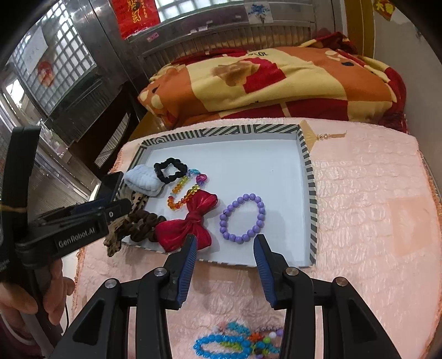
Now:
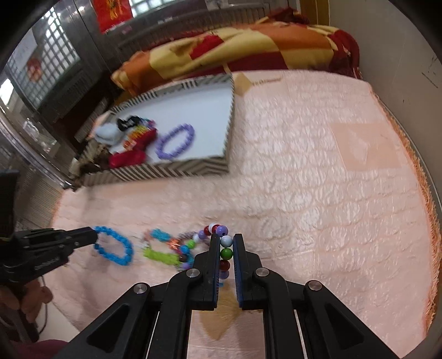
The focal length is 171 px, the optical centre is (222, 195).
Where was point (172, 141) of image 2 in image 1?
[239, 217]
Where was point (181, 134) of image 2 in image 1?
[250, 210]
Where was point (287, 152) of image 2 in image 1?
[356, 243]
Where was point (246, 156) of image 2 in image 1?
[321, 248]
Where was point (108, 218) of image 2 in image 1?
hidden
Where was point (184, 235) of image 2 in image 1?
[263, 330]
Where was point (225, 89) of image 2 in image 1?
[289, 141]
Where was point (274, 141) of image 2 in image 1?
[346, 230]
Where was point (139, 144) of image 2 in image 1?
[195, 214]
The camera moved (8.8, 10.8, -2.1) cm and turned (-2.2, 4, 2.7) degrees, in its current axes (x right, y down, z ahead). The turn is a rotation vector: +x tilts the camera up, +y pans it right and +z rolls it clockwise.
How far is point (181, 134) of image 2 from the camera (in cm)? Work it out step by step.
Same point in image 1: (250, 210)
Lens distortion: small
Corrected for the turn = (250, 210) rotated by (2.2, -4, -2.7) degrees = (238, 202)
Disparity in y = 202 − 134 = 68 px
Pixels from centre = 202 − 195 = 7 px
Depth = (focal length × move down − pixels from centre × move ahead) / disparity = (171 × 10.8 − 7 × (-2.1)) / 68 = (1846.8 − (-14.7)) / 68 = 1861.5 / 68 = 27.4 cm
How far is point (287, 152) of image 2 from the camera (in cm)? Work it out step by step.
Same point in image 1: (356, 243)
Lens distortion: too large to triangulate
Estimated depth ≈ 21.2 cm
